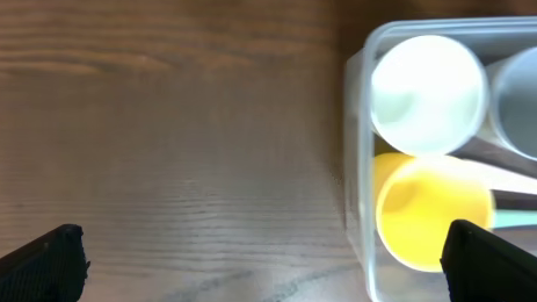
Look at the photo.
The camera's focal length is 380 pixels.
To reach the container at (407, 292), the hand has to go right.
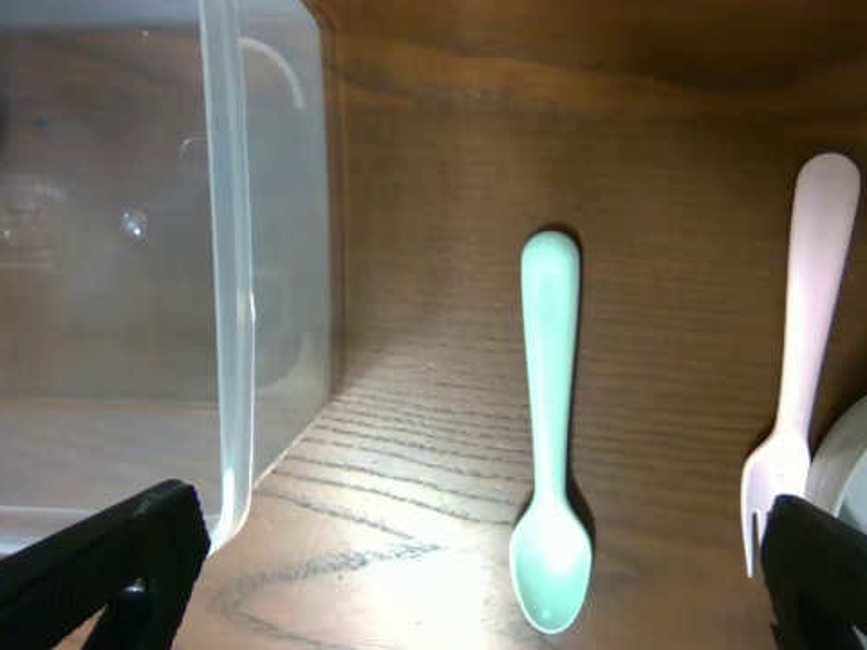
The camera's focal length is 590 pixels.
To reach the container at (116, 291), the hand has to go left.
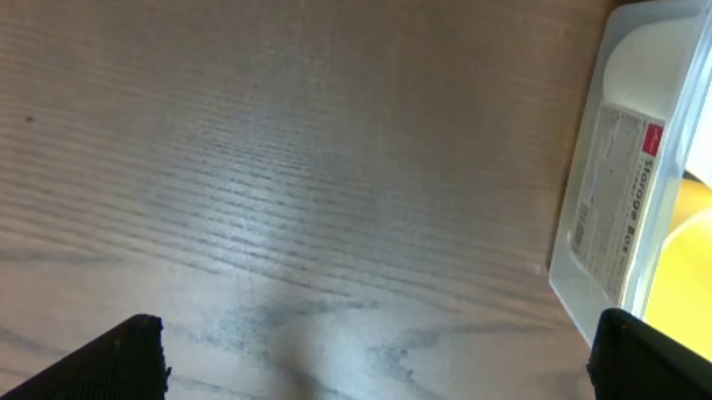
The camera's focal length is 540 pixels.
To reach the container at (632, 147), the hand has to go right.
